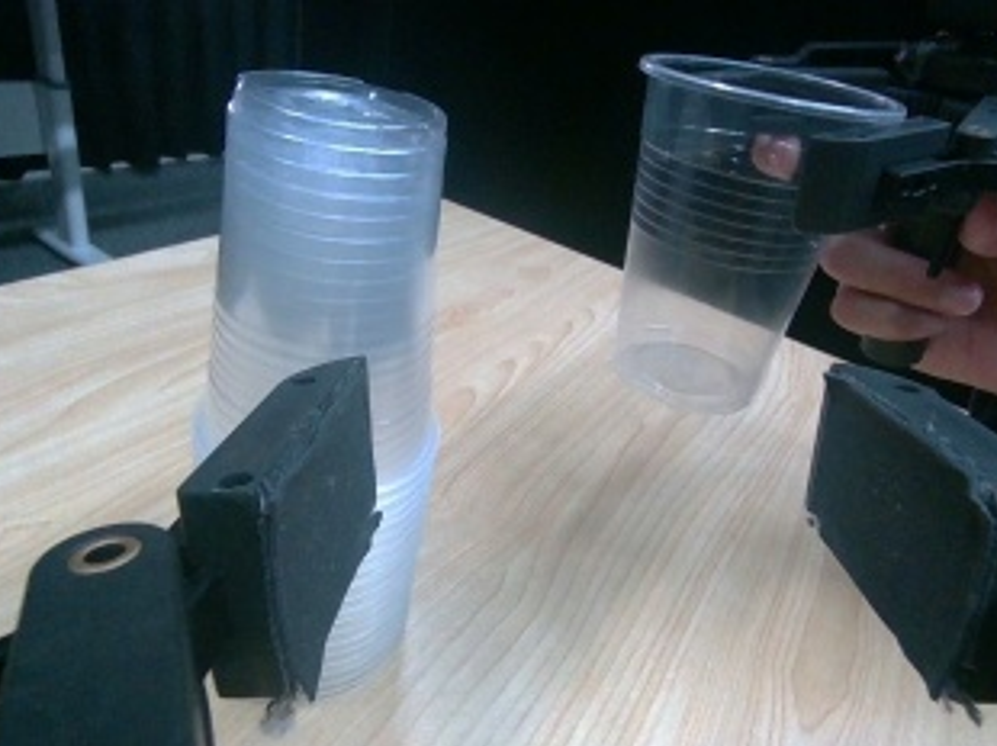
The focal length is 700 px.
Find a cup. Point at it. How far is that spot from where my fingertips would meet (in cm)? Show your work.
Where the fingertips would meet: pixel (594, 426), depth ≈ 11.2 cm
Cup: pixel (718, 249), depth ≈ 19.5 cm
Ahead = object depth - fingertip depth = 19.5 - 11.2 = 8.3 cm
Right of the fingertips ≈ 4.3 cm
Down from the fingertips ≈ -4.5 cm
Distance = sqrt(ahead^2 + right^2 + down^2) = sqrt(8.3^2 + 4.3^2 + (-4.5)^2) = 10.4 cm
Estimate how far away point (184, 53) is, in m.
2.069
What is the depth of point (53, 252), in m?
1.569
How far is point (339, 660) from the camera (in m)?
0.221
